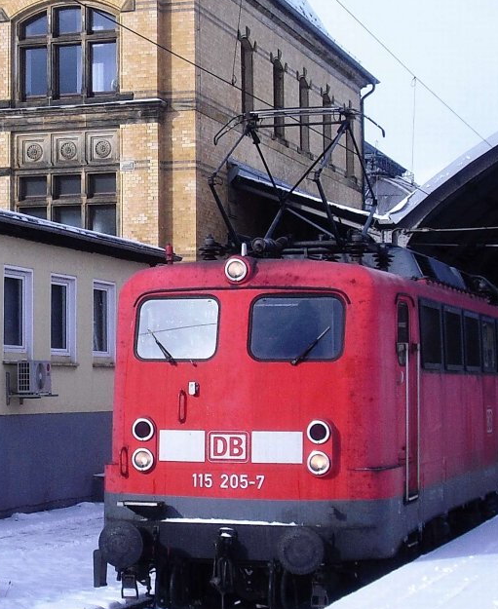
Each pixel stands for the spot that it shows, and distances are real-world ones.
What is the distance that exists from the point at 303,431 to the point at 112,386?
469 inches

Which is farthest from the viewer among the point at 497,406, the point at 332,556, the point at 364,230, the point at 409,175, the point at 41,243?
the point at 409,175

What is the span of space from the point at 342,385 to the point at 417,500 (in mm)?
1574

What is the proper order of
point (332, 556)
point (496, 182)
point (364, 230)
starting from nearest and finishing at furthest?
1. point (332, 556)
2. point (364, 230)
3. point (496, 182)

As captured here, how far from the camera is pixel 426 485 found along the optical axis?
11.9 m

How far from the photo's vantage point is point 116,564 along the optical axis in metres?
10.7

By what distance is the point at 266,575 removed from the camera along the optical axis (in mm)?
10592

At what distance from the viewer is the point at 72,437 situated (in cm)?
2049

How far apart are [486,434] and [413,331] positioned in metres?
3.74

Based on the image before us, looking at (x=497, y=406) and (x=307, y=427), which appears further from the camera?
(x=497, y=406)

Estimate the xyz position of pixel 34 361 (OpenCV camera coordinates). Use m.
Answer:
(-2.99, 0.79, 19.26)

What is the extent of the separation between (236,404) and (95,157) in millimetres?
18209

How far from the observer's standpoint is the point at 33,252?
19586 mm

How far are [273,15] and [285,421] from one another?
23074 millimetres

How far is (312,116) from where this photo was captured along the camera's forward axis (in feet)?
118

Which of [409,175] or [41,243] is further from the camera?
[409,175]

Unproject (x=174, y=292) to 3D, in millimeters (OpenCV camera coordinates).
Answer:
(-603, -96, 11193)

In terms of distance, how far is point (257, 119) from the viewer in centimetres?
1311

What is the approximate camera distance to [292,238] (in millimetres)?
11788

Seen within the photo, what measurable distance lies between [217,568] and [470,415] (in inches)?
171

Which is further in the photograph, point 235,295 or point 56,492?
point 56,492

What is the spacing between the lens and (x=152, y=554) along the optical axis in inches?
422

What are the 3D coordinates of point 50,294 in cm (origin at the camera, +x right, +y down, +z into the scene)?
(-288, -14, 1993)
